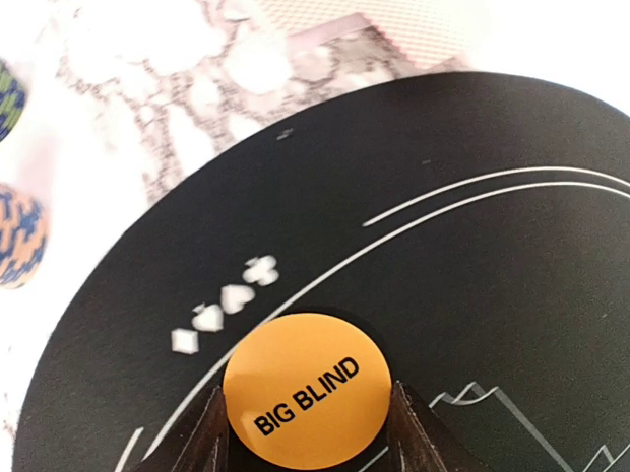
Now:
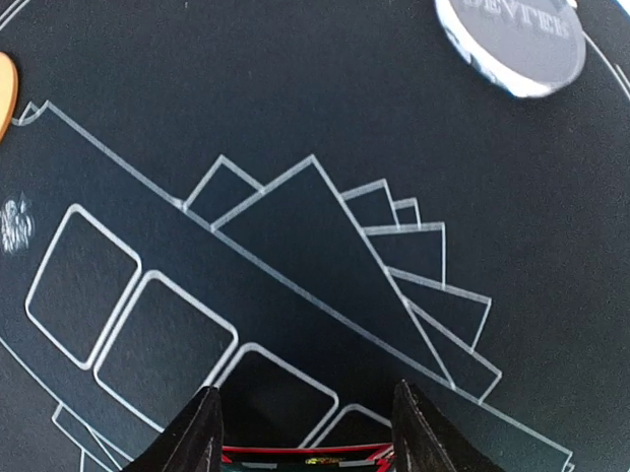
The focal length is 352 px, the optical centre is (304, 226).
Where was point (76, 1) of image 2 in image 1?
[518, 262]
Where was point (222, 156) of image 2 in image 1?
[603, 445]
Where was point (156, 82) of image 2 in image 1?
[584, 389]
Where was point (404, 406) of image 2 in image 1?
on the gripper
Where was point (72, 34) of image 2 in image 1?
[520, 310]
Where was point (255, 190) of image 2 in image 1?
[609, 463]
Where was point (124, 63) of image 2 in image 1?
[566, 365]
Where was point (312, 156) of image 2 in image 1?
out of view
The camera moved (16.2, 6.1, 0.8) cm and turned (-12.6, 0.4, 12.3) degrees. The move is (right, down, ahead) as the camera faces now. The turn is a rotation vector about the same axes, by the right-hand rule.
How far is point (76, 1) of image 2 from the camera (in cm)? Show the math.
Match in image 1: (518, 262)
Lens distortion: too large to triangulate
Estimated depth ≈ 9.8 cm
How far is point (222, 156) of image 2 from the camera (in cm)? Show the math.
Match in image 1: (603, 445)
Lens distortion: too large to triangulate
Estimated depth ≈ 9.6 cm
